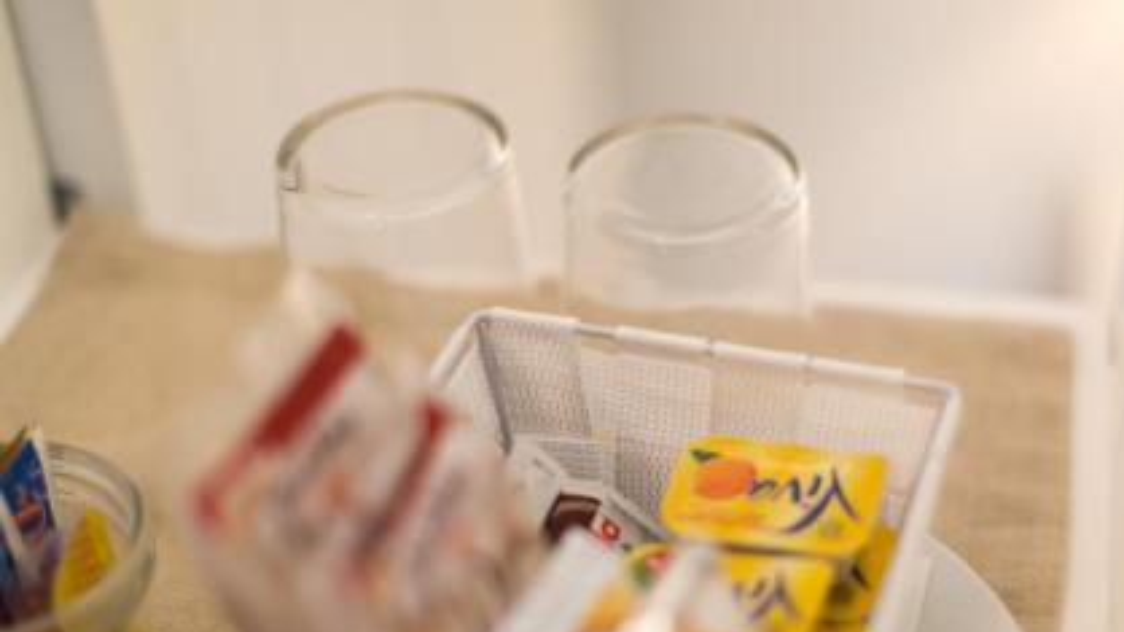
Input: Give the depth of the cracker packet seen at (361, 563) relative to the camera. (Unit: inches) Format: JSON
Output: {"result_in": 20.5}
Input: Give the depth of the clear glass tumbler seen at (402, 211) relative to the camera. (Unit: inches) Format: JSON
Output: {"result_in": 28.5}
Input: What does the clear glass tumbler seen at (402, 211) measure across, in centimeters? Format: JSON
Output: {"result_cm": 7.2}
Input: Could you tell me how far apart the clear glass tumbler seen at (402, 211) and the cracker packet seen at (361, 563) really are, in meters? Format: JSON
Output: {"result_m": 0.222}
